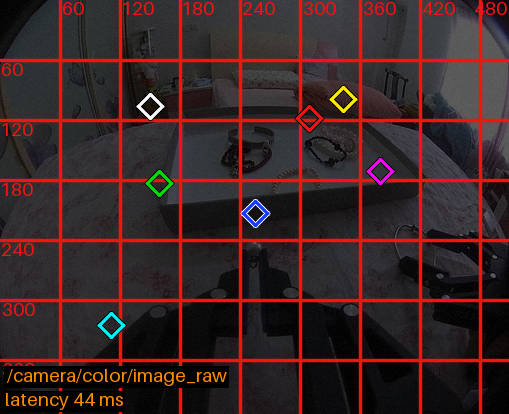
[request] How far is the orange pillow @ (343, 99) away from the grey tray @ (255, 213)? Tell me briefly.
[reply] Best guess: 1196 mm.
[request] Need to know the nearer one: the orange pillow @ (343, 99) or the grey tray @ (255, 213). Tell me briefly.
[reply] Should be the grey tray.
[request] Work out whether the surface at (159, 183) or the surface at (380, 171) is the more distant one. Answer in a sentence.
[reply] The surface at (380, 171) sits farther back.
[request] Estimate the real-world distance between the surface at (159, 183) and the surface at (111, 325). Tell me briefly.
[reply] About 158 mm, straight-line.
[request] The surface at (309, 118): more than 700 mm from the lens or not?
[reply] Nope.
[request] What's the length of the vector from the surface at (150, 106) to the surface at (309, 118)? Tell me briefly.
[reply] ~1927 mm
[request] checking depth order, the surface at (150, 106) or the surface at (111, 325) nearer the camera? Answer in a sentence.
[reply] It looks like the surface at (111, 325) is nearer.
